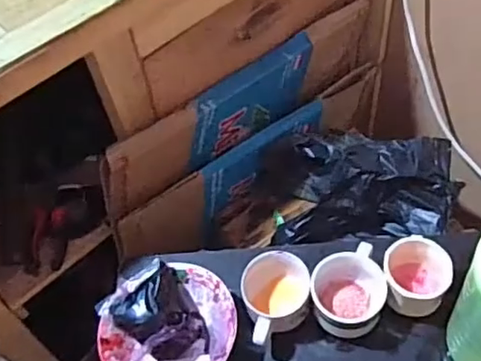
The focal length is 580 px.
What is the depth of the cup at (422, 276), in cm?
69.2
